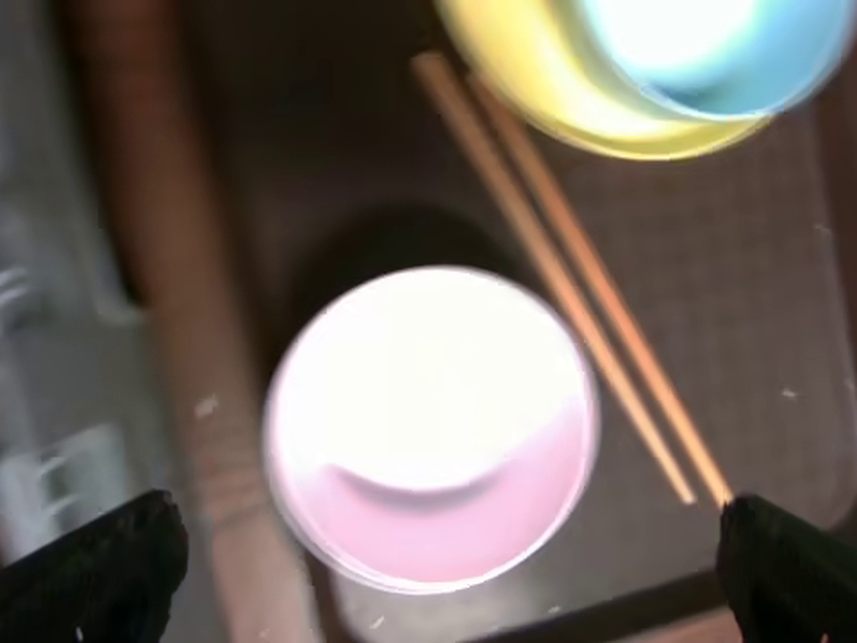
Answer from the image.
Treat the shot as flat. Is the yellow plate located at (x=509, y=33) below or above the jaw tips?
above
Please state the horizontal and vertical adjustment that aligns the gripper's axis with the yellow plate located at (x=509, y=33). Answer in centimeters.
right by 2.8 cm; up by 7.4 cm
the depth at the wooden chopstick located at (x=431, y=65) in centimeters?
25.2 cm
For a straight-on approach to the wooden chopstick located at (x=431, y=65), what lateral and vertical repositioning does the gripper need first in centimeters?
left by 0.6 cm; up by 6.2 cm
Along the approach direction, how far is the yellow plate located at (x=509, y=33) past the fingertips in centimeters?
20.8 cm
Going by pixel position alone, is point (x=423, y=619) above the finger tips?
no
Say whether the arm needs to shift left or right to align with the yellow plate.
right
